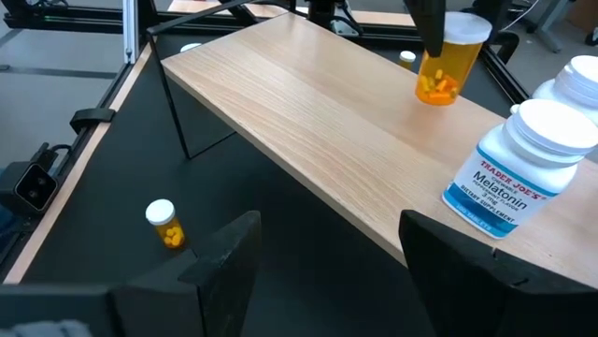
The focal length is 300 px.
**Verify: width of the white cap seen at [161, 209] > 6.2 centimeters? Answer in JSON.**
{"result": false}

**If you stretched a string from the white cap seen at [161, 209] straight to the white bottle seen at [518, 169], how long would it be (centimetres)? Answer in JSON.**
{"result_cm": 29.3}

